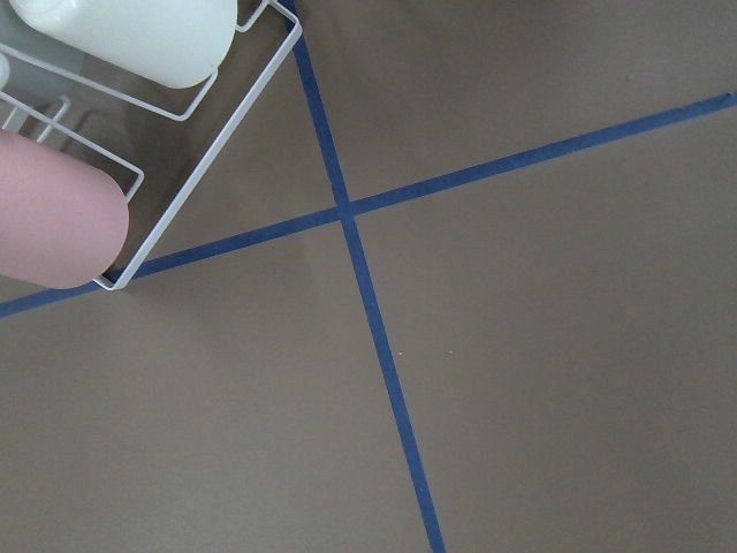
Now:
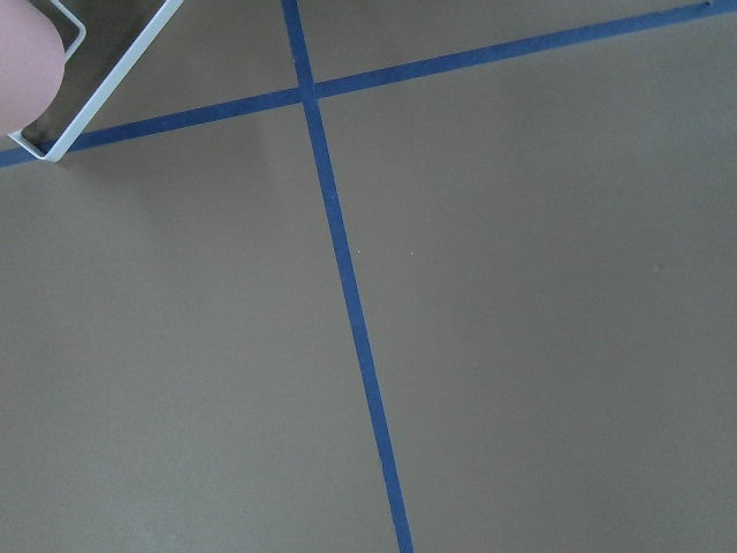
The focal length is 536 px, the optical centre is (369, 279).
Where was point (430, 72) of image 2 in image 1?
[457, 183]
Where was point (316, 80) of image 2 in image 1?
[351, 199]
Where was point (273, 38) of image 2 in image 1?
[310, 164]
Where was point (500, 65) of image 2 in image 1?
[524, 171]
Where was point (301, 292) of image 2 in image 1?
[348, 395]
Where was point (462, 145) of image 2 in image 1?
[493, 249]
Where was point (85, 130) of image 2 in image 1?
[147, 259]
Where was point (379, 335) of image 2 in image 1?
[425, 433]
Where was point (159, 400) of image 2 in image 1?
[223, 501]
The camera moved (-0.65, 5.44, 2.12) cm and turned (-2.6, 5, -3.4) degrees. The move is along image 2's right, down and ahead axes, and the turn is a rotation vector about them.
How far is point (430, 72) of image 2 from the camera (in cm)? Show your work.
Same point in image 1: (457, 183)
Lens distortion: small
Corrected for the turn = (457, 183) rotated by (2.6, -5, 3.4) degrees = (416, 163)
Parallax in y = 163 - 72 = 91 px
Pixels from centre = 163 - 279 = -116 px
Depth = (focal length × move down - pixels from centre × move ahead) / parallax = (536 × 5.44 - (-116) × 2.12) / 91 = (2915.84 - (-245.92)) / 91 = 3161.76 / 91 = 34.7 cm
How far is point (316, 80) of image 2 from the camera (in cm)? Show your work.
Same point in image 1: (351, 199)
Lens distortion: small
Corrected for the turn = (351, 199) rotated by (2.6, -5, 3.4) degrees = (309, 171)
Parallax in y = 171 - 80 = 91 px
Pixels from centre = 171 - 279 = -108 px
Depth = (focal length × move down - pixels from centre × move ahead) / parallax = (536 × 5.44 - (-108) × 2.12) / 91 = (2915.84 - (-228.96)) / 91 = 3144.8 / 91 = 34.6 cm
